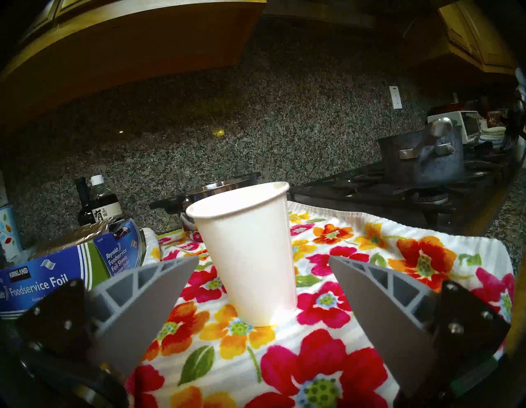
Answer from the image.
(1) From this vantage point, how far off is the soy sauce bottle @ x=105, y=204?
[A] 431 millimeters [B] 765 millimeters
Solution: A
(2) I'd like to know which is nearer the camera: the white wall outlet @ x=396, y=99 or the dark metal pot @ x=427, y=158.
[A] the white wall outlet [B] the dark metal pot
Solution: B
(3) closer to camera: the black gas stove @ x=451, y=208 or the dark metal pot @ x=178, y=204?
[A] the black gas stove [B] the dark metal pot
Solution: A
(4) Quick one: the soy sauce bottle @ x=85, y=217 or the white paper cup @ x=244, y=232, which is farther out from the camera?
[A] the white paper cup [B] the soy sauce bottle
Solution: B
